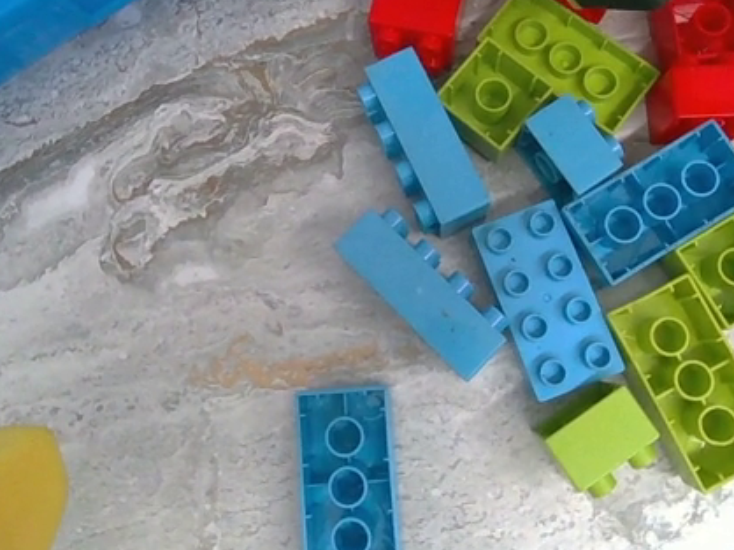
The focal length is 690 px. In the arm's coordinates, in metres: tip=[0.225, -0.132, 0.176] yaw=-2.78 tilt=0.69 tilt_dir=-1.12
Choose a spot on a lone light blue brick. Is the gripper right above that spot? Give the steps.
Lone light blue brick: at (348, 489)
Going straight down, the gripper lands at: (436, 410)
Gap right in the image ≈ -0.029 m
Gap up in the image ≈ -0.024 m
Image right, in the arm's axes = (cos(yaw), sin(yaw)) = (cos(-2.78), sin(-2.78)) = (-0.935, -0.354)
Image up, in the arm's axes = (-sin(yaw), cos(yaw)) = (0.354, -0.935)
Move = gap right * image right + gap up * image up = -0.029 * (-0.935, -0.354) + (-0.024) * (0.354, -0.935) = (0.019, 0.033) m
Target = tip + move = (0.225, -0.132) + (0.019, 0.033) = (0.244, -0.099) m
Distance to move = sqrt(0.019^2 + 0.033^2) = 0.038 m
Lined up (within 0.02 m)? 0.038 >= 0.02, so no
